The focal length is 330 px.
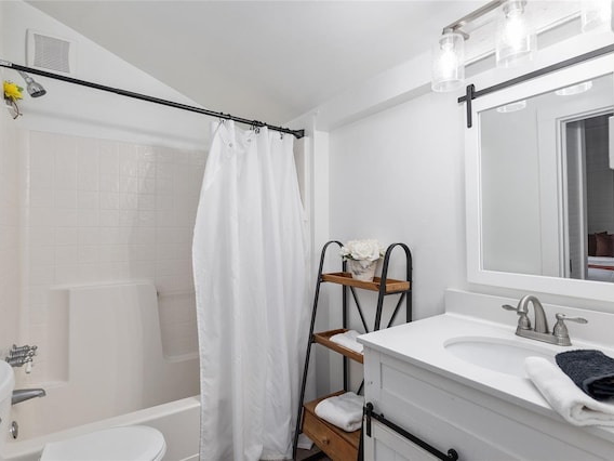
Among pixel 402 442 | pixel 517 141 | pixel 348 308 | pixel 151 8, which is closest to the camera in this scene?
pixel 402 442

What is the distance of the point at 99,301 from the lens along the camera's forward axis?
203cm

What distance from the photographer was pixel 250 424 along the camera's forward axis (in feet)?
5.83

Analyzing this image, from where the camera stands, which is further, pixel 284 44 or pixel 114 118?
pixel 114 118

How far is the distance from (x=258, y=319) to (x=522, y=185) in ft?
4.62

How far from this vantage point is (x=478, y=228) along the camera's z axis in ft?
4.48

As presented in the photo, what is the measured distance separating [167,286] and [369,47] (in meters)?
1.95

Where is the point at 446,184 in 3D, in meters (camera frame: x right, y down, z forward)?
(0.64, -0.21, 1.49)

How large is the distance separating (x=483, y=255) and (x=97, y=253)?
2180 millimetres

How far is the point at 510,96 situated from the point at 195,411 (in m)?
1.97

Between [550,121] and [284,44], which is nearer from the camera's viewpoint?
[550,121]

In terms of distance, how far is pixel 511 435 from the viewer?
794 mm

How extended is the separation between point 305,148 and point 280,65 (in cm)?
54

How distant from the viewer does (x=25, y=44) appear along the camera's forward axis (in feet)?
6.12

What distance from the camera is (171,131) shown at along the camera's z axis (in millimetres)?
2367

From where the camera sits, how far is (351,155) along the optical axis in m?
2.00

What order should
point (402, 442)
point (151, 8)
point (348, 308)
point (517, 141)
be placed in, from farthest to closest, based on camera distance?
point (348, 308), point (151, 8), point (517, 141), point (402, 442)

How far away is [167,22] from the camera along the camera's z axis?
5.50ft

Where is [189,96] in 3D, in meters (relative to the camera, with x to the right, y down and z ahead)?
(-0.83, -0.94, 2.32)

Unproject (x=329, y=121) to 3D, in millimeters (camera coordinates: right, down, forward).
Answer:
(138, -673, 2038)

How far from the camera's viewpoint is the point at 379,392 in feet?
3.77

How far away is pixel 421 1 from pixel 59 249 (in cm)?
227
